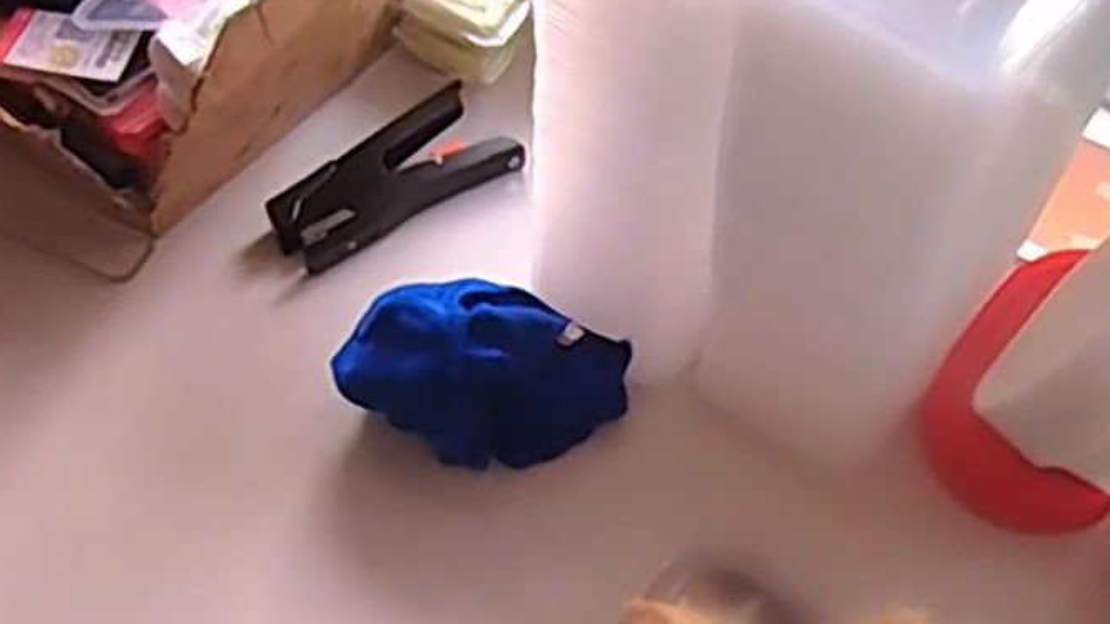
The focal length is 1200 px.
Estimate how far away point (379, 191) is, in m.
0.803
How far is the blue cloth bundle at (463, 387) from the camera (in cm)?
69.4
